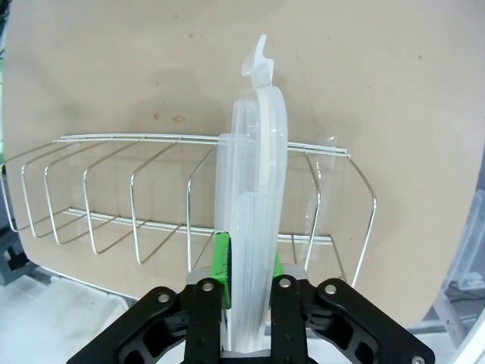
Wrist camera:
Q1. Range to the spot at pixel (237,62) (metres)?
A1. Around 0.221 m

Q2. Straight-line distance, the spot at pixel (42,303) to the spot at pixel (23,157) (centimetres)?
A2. Around 149.1 cm

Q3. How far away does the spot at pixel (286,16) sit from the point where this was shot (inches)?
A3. Around 8.0 in

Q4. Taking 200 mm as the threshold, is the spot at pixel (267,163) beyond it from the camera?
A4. No

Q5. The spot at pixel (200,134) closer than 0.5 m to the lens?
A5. Yes

